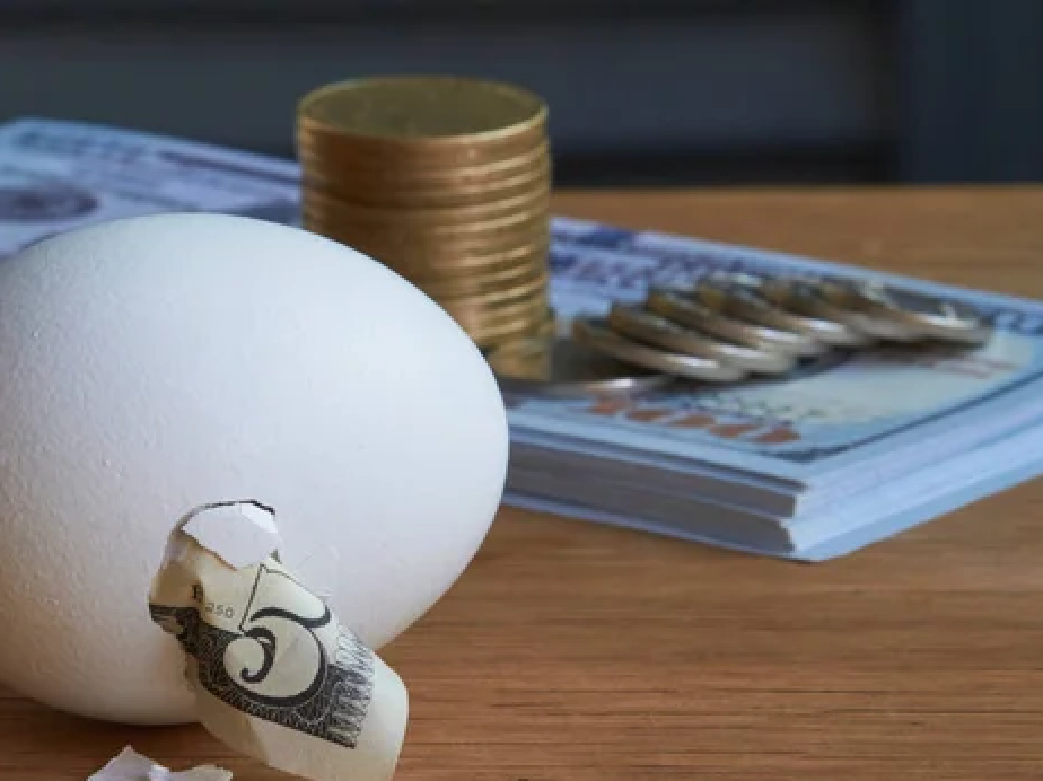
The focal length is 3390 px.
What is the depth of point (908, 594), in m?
0.33
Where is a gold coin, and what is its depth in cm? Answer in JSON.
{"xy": [425, 113], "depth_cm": 37.9}
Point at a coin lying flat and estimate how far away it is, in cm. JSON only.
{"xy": [651, 355], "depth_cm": 36.9}
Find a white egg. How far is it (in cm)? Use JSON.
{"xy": [172, 432], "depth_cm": 28.2}
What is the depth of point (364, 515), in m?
0.29
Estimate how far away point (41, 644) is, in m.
0.29
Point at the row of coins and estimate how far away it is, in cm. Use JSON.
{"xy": [728, 332], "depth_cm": 37.2}
